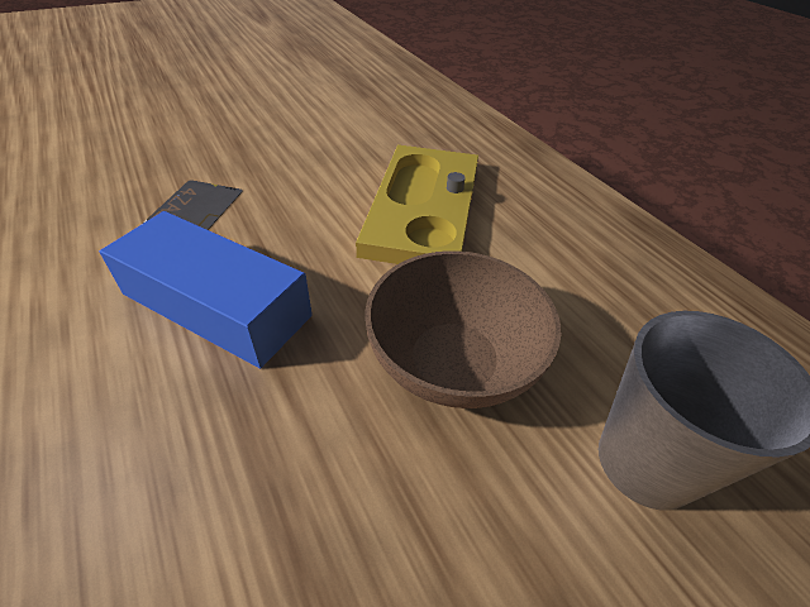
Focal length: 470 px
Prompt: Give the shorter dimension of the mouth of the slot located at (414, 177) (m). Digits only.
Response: 0.04

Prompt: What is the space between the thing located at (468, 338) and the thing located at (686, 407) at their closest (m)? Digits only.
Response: 0.03

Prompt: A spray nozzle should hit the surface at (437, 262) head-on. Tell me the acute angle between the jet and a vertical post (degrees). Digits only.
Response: 82

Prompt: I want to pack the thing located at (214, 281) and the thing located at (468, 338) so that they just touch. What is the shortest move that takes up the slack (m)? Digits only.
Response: 0.04

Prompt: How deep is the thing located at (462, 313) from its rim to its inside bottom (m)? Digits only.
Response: 0.04

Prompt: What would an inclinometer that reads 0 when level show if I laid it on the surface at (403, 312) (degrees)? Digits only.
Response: 47

